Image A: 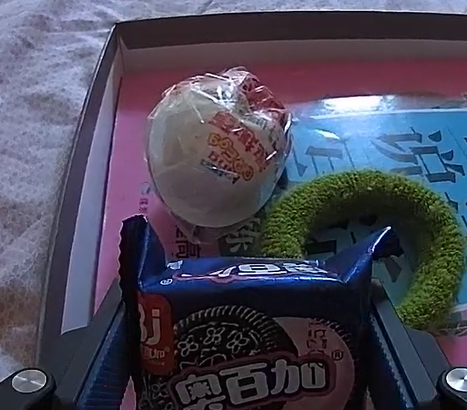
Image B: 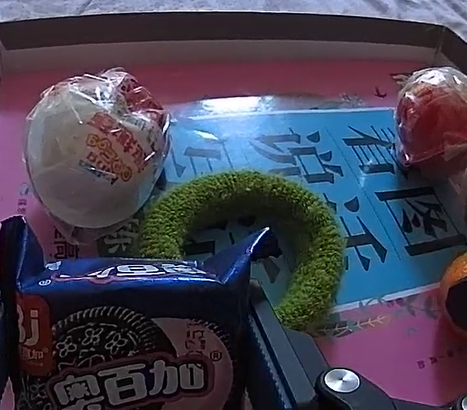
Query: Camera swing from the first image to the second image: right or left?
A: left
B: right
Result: B
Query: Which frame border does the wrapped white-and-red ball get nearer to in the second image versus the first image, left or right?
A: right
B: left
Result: B
